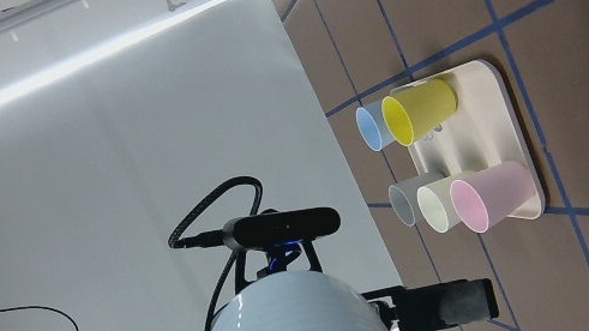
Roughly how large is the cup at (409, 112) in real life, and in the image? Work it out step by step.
True size: about 10.1 cm
Endpoints: (388, 129), (447, 84)
Size in the image = sqrt((447 - 388)^2 + (129 - 84)^2) = 74 px
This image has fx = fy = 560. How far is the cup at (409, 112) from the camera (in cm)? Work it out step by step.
Distance from the camera = focal length * true size / size in the image = 560 * 10.1 / 74 = 76.4 cm
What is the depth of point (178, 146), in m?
2.341
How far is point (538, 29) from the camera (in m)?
0.584
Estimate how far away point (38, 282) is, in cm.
226.4
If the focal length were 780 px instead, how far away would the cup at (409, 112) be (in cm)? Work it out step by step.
Distance from the camera = focal length * true size / size in the image = 780 * 10.1 / 74 = 106.5 cm
